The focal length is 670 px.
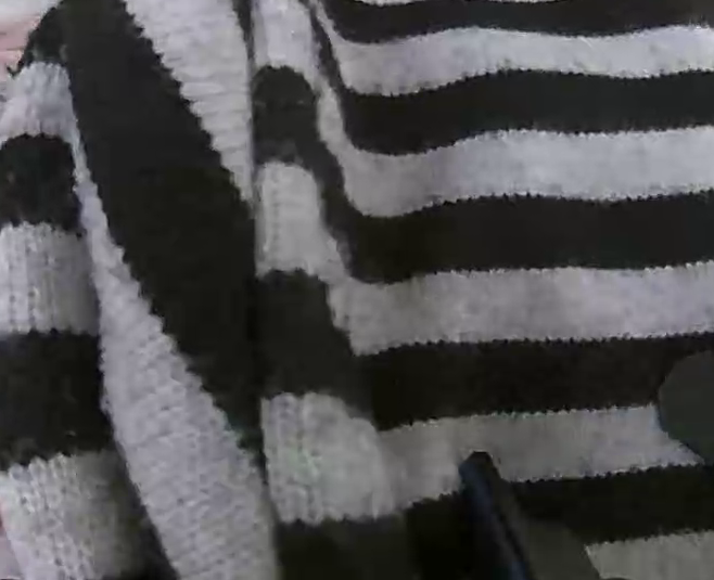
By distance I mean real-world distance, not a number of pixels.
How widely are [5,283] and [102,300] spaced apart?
14mm

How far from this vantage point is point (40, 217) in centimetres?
8.1

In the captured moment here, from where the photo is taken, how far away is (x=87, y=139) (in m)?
0.080

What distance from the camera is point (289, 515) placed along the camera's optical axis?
7.2 cm

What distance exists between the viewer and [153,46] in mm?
82

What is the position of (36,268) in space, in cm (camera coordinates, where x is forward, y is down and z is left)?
(7.9, -0.3, 4.1)

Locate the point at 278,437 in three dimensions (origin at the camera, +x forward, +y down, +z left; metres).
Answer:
(0.075, 0.017, 0.009)

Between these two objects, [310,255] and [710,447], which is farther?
[710,447]

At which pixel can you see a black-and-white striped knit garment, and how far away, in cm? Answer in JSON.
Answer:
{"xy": [514, 202], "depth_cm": 12.0}

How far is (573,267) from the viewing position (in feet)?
0.383

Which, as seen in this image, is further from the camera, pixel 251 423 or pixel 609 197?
pixel 609 197

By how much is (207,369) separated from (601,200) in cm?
8.2

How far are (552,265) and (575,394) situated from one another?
0.077 ft

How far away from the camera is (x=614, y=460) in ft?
0.355

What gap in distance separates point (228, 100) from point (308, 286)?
0.087ft

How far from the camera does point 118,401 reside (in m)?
0.075

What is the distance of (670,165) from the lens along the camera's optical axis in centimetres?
11.9
